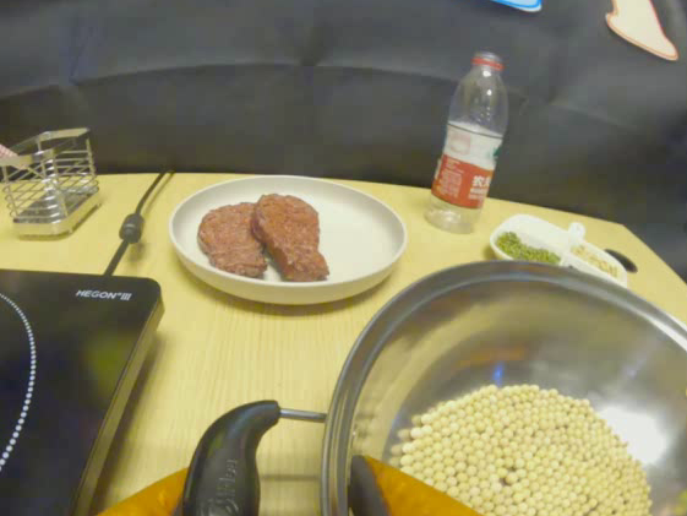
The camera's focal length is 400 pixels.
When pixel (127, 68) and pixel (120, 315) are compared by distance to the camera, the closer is pixel (120, 315).
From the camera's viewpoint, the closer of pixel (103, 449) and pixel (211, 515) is pixel (211, 515).
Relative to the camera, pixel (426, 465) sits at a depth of seventeen centimetres.
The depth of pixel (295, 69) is forty-seven centimetres.
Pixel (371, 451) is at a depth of seventeen centimetres.
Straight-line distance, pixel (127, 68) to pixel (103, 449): fifty-three centimetres.
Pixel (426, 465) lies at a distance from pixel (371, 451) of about four centimetres.
